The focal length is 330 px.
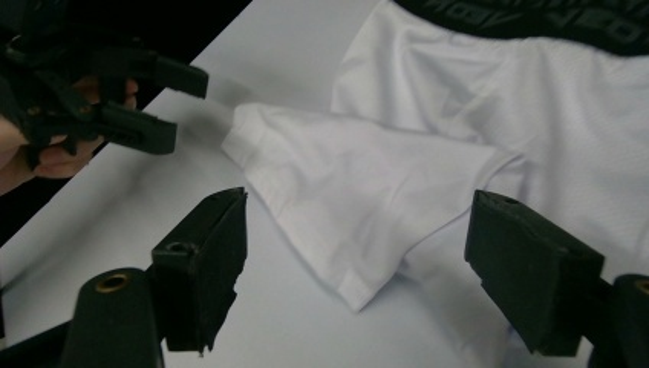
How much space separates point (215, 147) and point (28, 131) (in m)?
0.13

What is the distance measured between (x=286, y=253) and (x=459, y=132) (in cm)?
12.4

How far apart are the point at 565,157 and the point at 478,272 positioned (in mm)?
106

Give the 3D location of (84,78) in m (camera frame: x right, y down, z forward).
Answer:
(-0.174, -0.078, 0.241)

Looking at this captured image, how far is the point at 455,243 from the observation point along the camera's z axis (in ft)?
0.53

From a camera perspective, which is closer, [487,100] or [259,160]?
[487,100]

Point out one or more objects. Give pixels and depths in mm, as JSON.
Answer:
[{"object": "waistband", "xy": [528, 19], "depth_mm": 211}]

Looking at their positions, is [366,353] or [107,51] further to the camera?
[107,51]

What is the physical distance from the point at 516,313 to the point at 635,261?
0.09m

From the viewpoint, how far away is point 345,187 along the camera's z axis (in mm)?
205

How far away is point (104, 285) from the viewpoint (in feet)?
0.21

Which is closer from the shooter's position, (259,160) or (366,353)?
(366,353)

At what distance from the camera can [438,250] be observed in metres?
0.16

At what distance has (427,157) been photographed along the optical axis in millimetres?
189

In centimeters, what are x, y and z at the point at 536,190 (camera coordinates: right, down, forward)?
(10.0, 0.3, 15.5)

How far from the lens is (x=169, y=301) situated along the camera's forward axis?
6.6cm

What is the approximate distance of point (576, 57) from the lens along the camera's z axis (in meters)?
0.19

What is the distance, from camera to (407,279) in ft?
0.53
